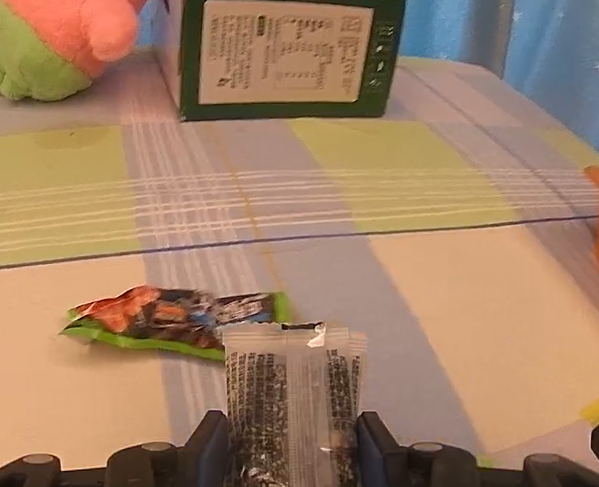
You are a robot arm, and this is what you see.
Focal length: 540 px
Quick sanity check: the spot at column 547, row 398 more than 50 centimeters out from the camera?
no

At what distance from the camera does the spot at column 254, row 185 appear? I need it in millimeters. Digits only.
387

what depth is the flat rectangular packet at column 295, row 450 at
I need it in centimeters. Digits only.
13.8

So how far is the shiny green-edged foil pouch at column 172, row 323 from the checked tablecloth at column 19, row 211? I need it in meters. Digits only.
0.161

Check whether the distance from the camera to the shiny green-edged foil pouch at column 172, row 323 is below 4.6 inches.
no

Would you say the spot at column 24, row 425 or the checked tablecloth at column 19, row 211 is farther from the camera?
checked tablecloth at column 19, row 211

